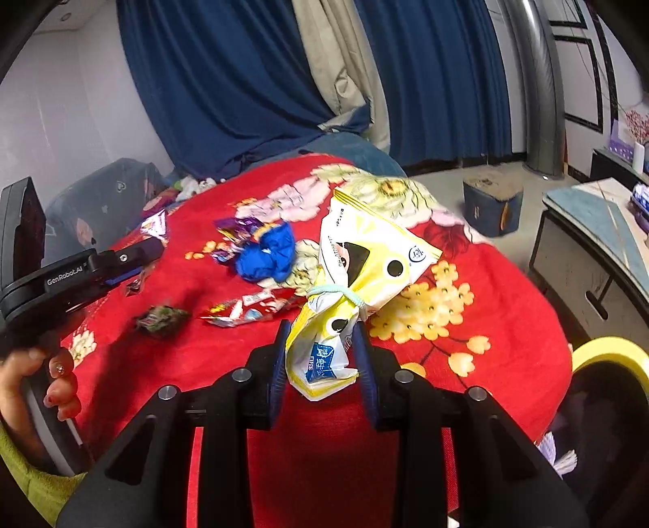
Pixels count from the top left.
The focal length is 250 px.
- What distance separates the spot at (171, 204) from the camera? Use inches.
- 50.2 inches
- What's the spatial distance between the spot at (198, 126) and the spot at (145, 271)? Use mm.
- 1553 millimetres
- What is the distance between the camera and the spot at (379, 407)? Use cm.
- 6.5 centimetres
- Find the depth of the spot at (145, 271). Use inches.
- 6.5 inches
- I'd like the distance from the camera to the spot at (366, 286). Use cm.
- 12.3 centimetres
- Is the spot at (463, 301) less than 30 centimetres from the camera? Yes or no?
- yes
